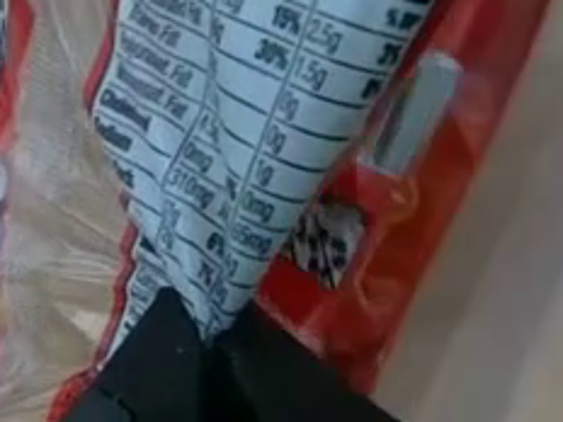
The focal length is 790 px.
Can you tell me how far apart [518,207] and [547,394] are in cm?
4.1

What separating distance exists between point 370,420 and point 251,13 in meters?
0.044

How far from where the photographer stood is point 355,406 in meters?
0.074

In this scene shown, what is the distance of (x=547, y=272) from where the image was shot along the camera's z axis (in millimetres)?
190

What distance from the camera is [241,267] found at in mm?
92

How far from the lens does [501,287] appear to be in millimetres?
191

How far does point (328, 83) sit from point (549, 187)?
12.2 centimetres

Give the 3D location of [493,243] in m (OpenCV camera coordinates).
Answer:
(0.046, 0.007, 0.193)

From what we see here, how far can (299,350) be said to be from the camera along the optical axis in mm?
86

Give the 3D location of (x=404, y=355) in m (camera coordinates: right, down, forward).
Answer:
(0.027, 0.033, 0.192)

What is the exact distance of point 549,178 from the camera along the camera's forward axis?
0.194m

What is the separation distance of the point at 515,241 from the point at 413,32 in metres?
0.120

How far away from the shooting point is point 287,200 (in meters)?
0.089

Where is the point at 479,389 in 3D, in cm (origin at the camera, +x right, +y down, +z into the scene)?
(4.2, 3.9, 18.7)

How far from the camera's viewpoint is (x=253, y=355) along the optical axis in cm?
8.4

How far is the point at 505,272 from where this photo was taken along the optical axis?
0.191 m

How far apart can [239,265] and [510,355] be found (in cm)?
11.2
